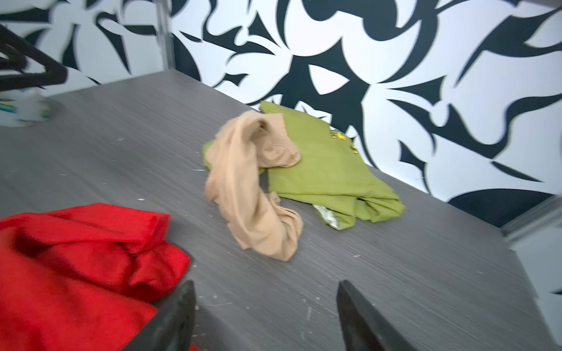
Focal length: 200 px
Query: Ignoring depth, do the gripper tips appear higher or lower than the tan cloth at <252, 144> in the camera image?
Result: Lower.
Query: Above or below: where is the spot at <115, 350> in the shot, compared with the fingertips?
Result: Below.
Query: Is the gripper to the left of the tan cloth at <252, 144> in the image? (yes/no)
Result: No.
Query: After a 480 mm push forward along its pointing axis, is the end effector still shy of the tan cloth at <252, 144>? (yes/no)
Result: No.
